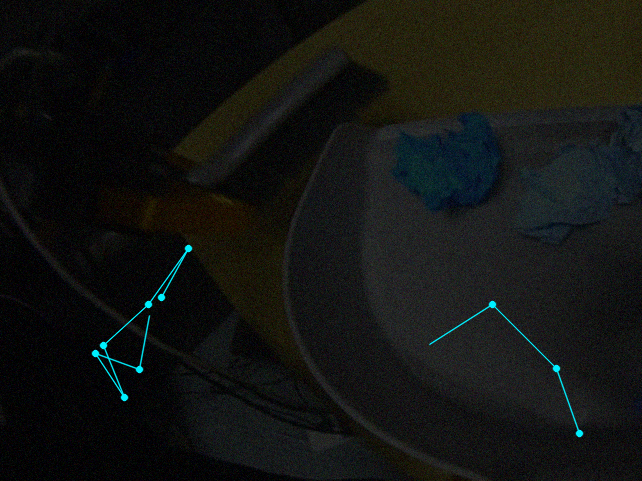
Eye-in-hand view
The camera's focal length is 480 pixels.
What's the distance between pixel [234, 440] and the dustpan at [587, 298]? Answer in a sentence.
Measured point to point, pixel [234, 440] and the dustpan at [587, 298] are 157.2 centimetres apart.

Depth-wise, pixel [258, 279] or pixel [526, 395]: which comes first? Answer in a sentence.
Looking at pixel [258, 279] and pixel [526, 395], what sits nearer the lens is pixel [526, 395].

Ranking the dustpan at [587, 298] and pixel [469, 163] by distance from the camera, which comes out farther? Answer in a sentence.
Seen from the camera, of the dustpan at [587, 298] and pixel [469, 163] the further one is pixel [469, 163].

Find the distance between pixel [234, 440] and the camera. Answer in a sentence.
The distance from the camera to pixel [234, 440] comes out to 146.7 centimetres.

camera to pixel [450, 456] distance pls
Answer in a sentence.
Relative to the camera, pixel [450, 456] sits at a depth of 11.6 centimetres.

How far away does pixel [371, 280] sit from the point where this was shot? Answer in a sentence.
The distance from the camera to pixel [371, 280] comes out to 18.7 centimetres.

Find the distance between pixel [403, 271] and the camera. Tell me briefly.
Along the camera's viewing axis, pixel [403, 271] is 18.2 centimetres out.

